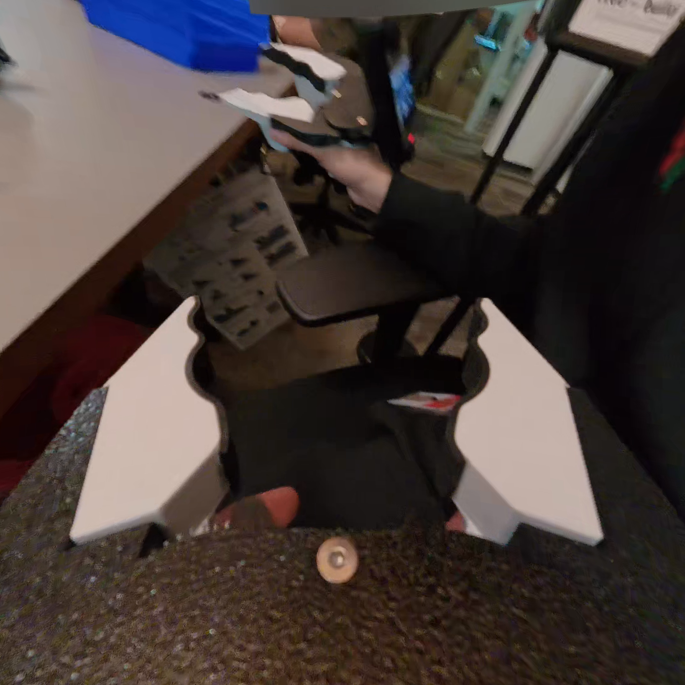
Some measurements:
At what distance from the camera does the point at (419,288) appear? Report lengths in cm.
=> 31.3 cm from the camera.
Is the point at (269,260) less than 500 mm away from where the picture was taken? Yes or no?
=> No
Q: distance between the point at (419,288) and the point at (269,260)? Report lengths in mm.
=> Estimated: 505 mm.
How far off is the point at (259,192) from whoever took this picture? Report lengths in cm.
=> Somewhere near 61.3 cm.
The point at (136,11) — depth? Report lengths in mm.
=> Depth: 552 mm.
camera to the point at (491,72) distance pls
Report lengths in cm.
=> That's 383.5 cm.
